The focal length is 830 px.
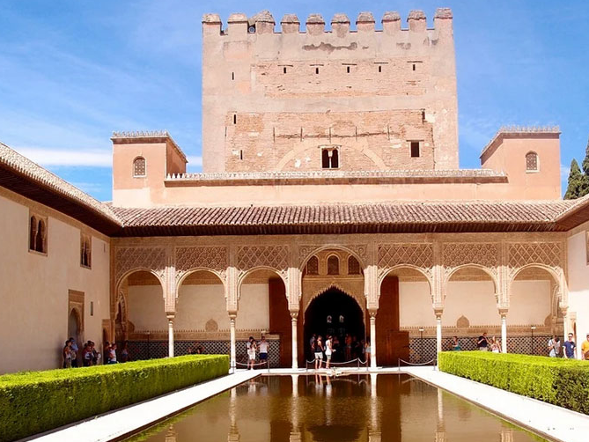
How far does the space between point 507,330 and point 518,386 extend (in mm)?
9966

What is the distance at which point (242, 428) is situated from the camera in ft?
33.4

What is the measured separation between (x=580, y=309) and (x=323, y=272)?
24.1 ft

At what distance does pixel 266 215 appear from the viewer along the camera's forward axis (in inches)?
888

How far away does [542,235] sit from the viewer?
22.3 meters

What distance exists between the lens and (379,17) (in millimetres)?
31540

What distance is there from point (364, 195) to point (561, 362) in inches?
509

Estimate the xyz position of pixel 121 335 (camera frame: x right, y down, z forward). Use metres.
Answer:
(-5.01, 3.33, 24.34)

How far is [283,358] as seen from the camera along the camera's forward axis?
24.6 m

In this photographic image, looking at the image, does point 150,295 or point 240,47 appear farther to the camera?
point 240,47

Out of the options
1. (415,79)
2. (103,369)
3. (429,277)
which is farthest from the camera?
(415,79)

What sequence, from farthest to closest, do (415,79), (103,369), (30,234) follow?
(415,79), (30,234), (103,369)

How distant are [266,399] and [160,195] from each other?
506 inches

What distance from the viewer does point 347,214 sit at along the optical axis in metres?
22.5

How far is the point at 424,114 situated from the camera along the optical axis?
30334 millimetres

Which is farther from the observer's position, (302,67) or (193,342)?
(302,67)

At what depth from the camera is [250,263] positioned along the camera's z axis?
22.5 metres

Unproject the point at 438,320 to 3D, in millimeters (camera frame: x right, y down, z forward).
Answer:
(3874, 2682, 22176)

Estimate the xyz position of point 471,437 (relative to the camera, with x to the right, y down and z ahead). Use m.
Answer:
(1.94, 2.37, 9.02)

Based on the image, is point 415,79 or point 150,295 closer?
point 150,295

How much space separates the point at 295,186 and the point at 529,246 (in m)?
7.50

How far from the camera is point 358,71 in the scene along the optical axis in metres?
30.9

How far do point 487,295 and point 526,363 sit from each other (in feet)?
34.6
